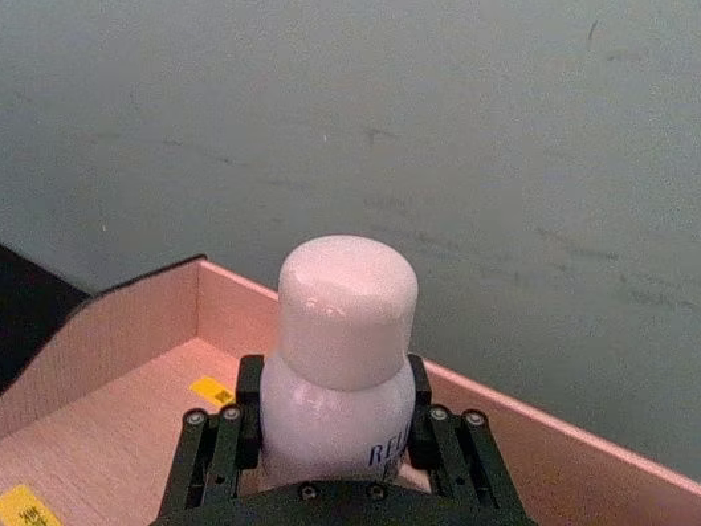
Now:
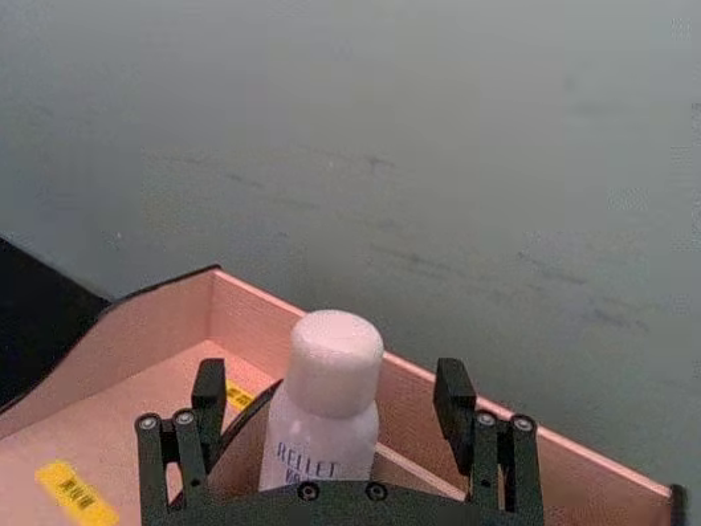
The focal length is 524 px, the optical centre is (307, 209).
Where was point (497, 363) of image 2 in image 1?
[518, 353]
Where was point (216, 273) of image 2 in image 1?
[202, 264]
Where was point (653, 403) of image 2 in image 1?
out of view
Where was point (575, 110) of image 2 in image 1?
[603, 61]
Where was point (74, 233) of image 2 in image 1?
[59, 227]
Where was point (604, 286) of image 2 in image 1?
[641, 263]
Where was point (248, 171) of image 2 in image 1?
[236, 151]
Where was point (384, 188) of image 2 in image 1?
[386, 163]
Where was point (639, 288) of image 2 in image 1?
[682, 263]
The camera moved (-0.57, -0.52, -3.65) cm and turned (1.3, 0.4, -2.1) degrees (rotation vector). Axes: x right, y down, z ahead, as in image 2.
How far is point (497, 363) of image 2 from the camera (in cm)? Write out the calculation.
Same point in image 1: (518, 353)
Lens distortion: small
Without the rotation = (518, 353) rotated by (-1.3, -0.4, 2.1) degrees = (510, 373)
Shift in x = 510 - 497 = 13 px
Pixels from centre = 510 - 307 = 203 px
Depth = (focal length × move right - pixels from centre × move ahead) / shift = (524 × (-0.57) - 203 × (-3.65)) / 13 = (-298.68 - (-740.95)) / 13 = 442.27 / 13 = 34.0 cm
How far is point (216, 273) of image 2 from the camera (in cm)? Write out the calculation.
Same point in image 1: (202, 264)
Lens distortion: small
Without the rotation = (202, 264) rotated by (-1.3, -0.4, 2.1) degrees = (196, 272)
Shift in x = 196 - 216 = -20 px
Pixels from centre = 196 - 307 = -111 px
Depth = (focal length × move right - pixels from centre × move ahead) / shift = (524 × (-0.57) - (-111) × (-3.65)) / (-20) = (-298.68 - 405.15) / (-20) = -703.83 / (-20) = 35.2 cm
